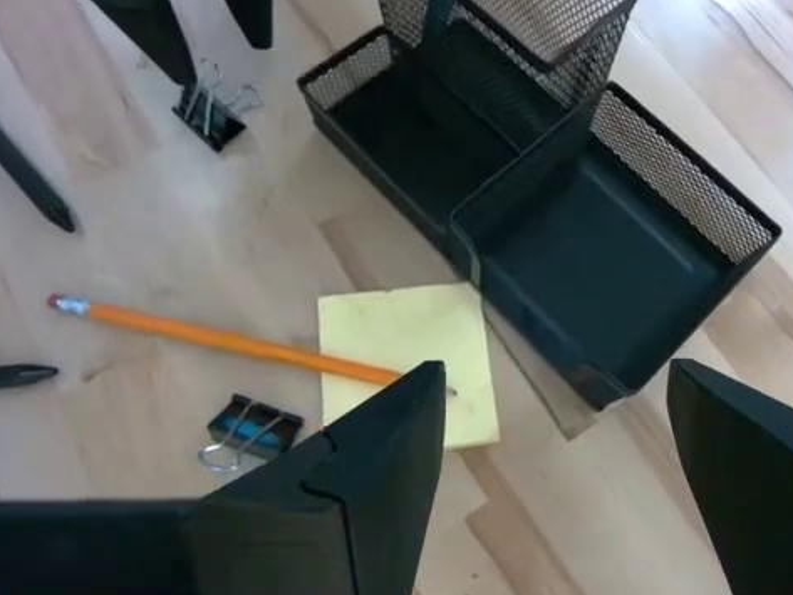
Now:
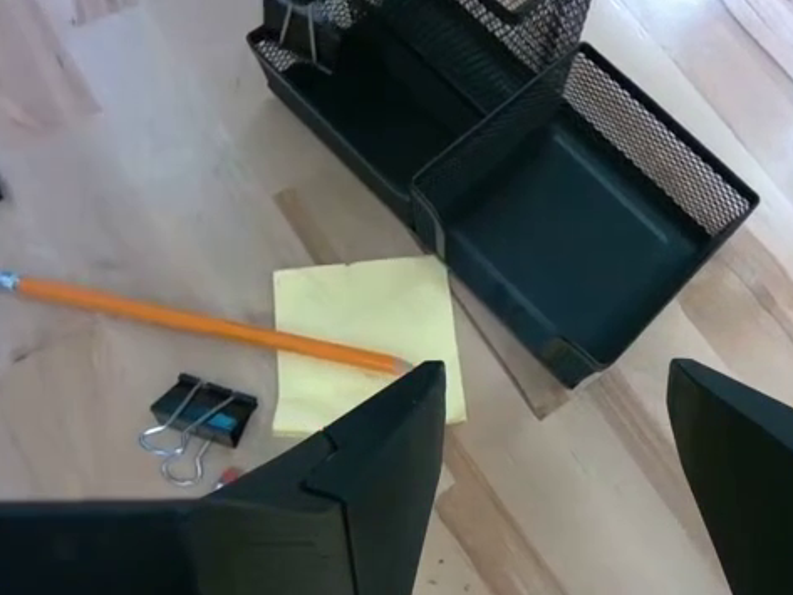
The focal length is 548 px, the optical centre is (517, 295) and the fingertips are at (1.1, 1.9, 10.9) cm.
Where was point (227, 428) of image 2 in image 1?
[276, 446]
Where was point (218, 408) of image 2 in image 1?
[268, 427]
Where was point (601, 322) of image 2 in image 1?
[628, 348]
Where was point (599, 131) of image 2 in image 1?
[625, 162]
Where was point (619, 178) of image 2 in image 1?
[645, 207]
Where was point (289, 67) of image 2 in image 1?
[333, 106]
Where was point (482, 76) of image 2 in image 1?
[514, 113]
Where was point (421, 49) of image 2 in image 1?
[456, 88]
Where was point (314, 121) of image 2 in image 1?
[356, 156]
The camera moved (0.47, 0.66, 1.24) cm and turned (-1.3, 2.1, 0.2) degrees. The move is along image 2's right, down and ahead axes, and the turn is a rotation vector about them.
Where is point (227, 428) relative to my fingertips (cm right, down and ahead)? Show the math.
Same point in image 1: (276, 446)
Lens distortion: small
With the camera's turn undone = (276, 446) rotated by (1.3, -2.1, -0.2) degrees = (254, 436)
Disparity in x = 254 - 227 = 27 px
Pixels from centre = 254 - 517 = -263 px
Depth = (focal length * move right - pixels from centre * move ahead) / disparity = (548 * 0.47 - (-263) * 1.24) / 27 = (257.56 - (-326.12)) / 27 = 583.68 / 27 = 21.6 cm
Right of the camera = (x - centre x) * depth / focal length = (227 - 517) * 21.6 / 548 = -11.4 cm
Down from the camera = (y - centre y) * depth / focal length = (428 - 295) * 21.6 / 548 = 5.2 cm
Offset = (right, down, depth) - fingertips = (-11.4, 5.2, 21.6) - (1.1, 1.9, 10.9) = (-12.5, 3.3, 10.7) cm
Between the fingers? no
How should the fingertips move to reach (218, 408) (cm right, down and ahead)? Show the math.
Same point in image 1: (268, 427)
Lens distortion: small
With the camera's turn undone = (268, 427) rotated by (1.3, -2.1, -0.2) degrees = (245, 417)
Disparity in x = 245 - 218 = 27 px
Pixels from centre = 245 - 517 = -272 px
Depth = (focal length * move right - pixels from centre * move ahead) / disparity = (548 * 0.47 - (-272) * 1.24) / 27 = (257.56 - (-337.28)) / 27 = 594.84 / 27 = 22.0 cm
Right of the camera = (x - centre x) * depth / focal length = (218 - 517) * 22.0 / 548 = -12.0 cm
Down from the camera = (y - centre y) * depth / focal length = (408 - 295) * 22.0 / 548 = 4.5 cm
Offset = (right, down, depth) - fingertips = (-12.0, 4.5, 22.0) - (1.1, 1.9, 10.9) = (-13.1, 2.6, 11.1) cm
Between the fingers? no
